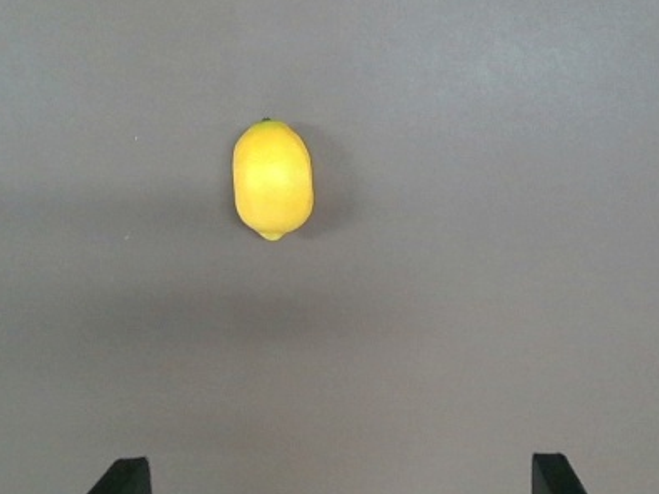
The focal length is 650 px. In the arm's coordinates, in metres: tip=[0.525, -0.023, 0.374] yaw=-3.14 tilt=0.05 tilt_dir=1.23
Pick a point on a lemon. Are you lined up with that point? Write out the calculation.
Lemon: at (271, 157)
Going straight down, the gripper lands at: (374, 230)
Gap right in the picture ~ -0.073 m
Gap up in the picture ~ 0.064 m
Picture right, in the arm's axes = (cos(yaw), sin(yaw)) = (cos(-3.14), sin(-3.14)) = (-1.000, -0.002)
Picture up, in the arm's axes = (-sin(yaw), cos(yaw)) = (0.002, -1.000)
Move = gap right * picture right + gap up * picture up = -0.073 * (-1.000, -0.002) + 0.064 * (0.002, -1.000) = (0.073, -0.064) m
Goal = tip + move = (0.525, -0.023) + (0.073, -0.064) = (0.598, -0.087) m
Distance to move = sqrt(0.073**2 + (-0.064)**2) = 0.097 m
Lined up (within 0.02 m)? 0.097 >= 0.02, so no
